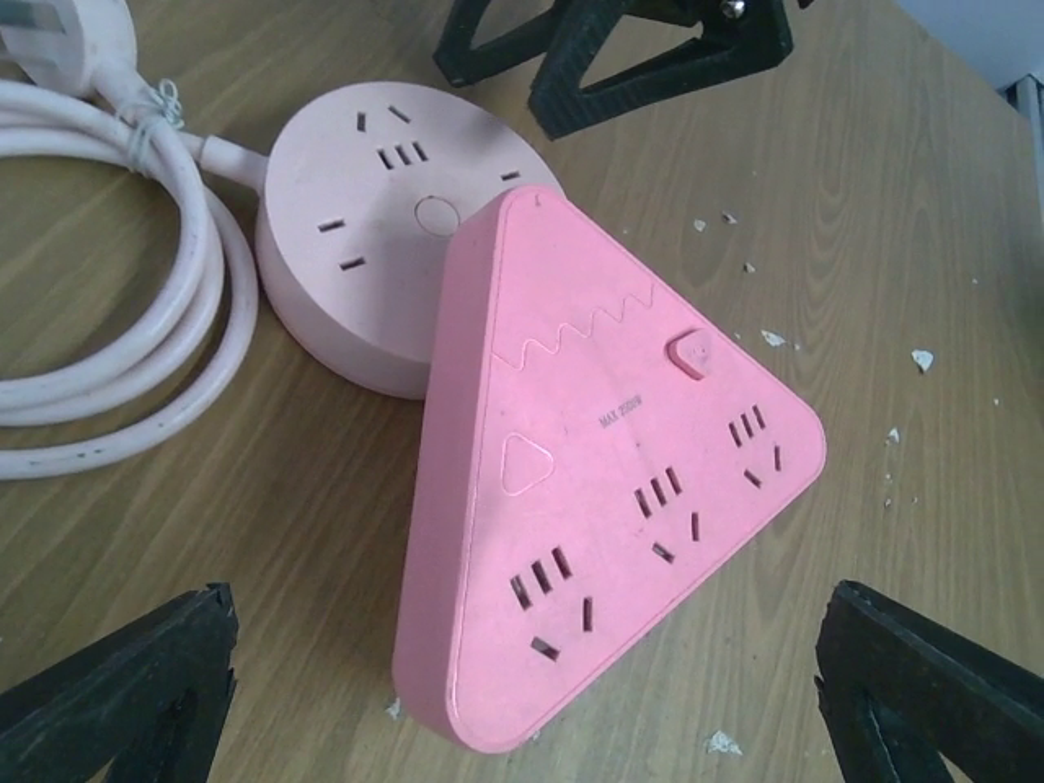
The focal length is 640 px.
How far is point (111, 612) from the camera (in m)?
0.151
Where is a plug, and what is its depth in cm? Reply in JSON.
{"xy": [67, 44], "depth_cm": 17.0}
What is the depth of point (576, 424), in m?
0.153
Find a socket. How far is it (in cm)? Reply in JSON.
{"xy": [607, 444], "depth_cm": 15.6}
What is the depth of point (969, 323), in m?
0.373
